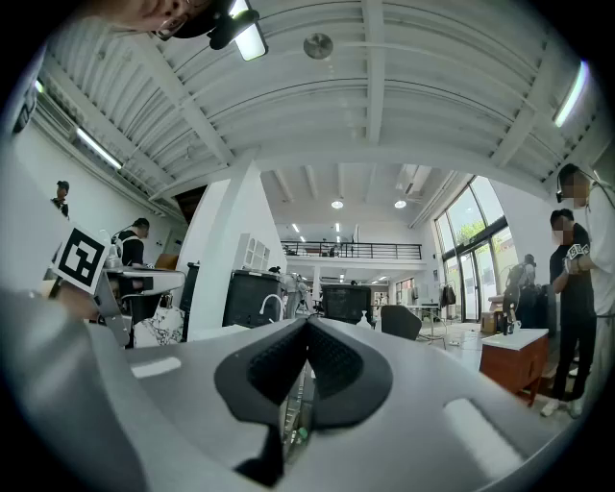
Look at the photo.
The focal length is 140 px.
distance camera the surface at 247,278
(Unit: centimeters)
140 centimetres.
distance camera the surface at 367,203
(Unit: centimeters)
679 centimetres.
distance camera the surface at 413,223
(Unit: centimeters)
624 centimetres.
distance camera the surface at 262,292
(Unit: centimeters)
139 centimetres.
distance camera the surface at 192,314
(Unit: centimeters)
106 centimetres.
